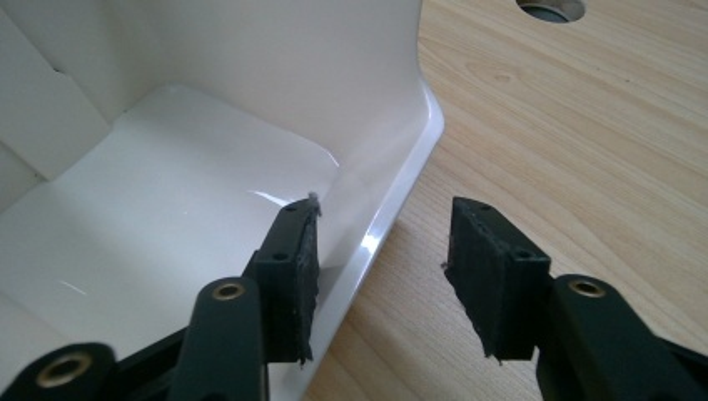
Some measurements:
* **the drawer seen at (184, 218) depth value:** 16.3 cm.
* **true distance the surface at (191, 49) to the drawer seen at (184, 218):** 9.2 cm.
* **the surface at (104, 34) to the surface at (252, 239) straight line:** 12.6 cm.
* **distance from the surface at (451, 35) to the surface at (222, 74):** 15.1 cm.
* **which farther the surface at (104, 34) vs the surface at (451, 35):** The surface at (451, 35).
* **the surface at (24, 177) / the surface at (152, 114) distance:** 6.4 cm.
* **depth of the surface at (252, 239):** 16.1 cm.
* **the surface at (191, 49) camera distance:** 19.0 cm.
